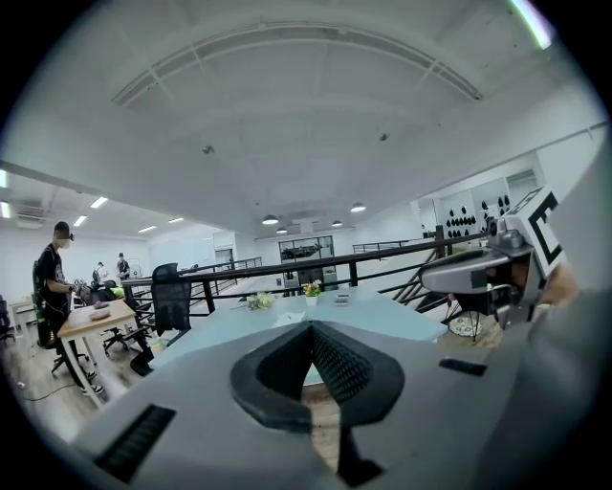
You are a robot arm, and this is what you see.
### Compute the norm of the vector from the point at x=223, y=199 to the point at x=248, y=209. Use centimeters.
160.1

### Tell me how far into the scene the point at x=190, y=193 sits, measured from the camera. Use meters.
2.534

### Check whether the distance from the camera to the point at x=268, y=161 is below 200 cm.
No

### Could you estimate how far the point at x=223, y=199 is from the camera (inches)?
147.5

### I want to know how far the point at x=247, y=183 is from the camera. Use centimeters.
395.2

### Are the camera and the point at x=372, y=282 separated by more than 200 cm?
Yes

